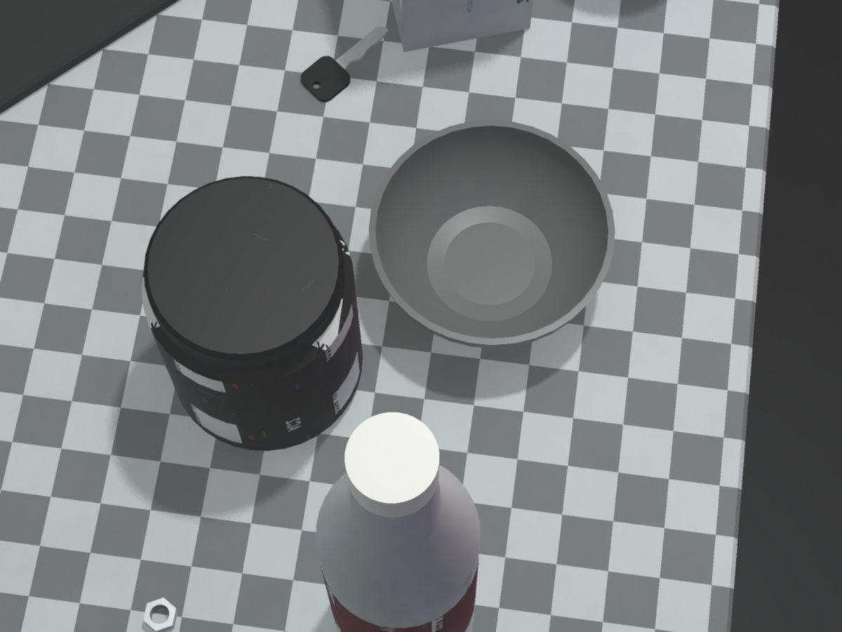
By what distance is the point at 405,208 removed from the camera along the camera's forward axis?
84.1cm

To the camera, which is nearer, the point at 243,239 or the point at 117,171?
the point at 243,239

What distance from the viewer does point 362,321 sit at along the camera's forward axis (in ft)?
2.766

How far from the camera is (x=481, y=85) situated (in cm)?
88.8

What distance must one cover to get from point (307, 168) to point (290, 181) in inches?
0.41

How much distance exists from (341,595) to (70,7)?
0.371 metres

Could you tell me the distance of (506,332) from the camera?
82.6 cm

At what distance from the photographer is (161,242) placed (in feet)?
2.403

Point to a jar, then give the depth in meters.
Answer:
(254, 312), 0.721 meters

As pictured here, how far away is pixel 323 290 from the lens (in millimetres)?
724

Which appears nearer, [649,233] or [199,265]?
[199,265]

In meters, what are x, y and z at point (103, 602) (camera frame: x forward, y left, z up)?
(0.796, 0.138, -0.125)

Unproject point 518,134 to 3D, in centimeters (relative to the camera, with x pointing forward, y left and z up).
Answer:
(83.5, -4.5, 8.3)

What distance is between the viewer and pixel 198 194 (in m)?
0.740

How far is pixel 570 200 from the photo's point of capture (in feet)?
2.761

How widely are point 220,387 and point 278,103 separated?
19.7 centimetres

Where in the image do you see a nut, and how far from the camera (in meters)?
(158,605), 0.790 meters

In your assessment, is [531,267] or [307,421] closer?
[307,421]

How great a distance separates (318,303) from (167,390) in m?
0.138
